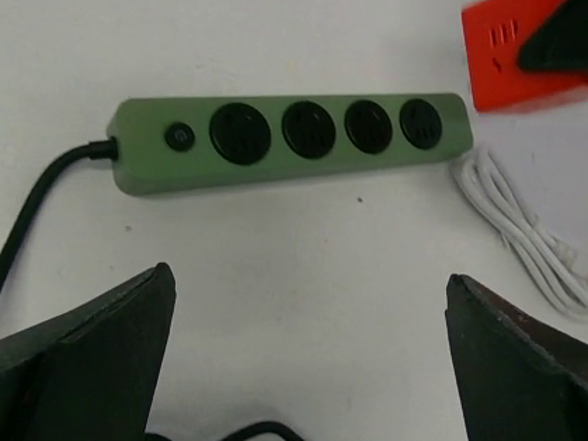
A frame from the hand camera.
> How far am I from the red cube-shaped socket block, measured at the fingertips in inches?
7.8
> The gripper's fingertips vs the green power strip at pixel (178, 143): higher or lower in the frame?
lower
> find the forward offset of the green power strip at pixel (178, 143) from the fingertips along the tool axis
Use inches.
5.2
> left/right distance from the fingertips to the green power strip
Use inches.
3.0 to the left
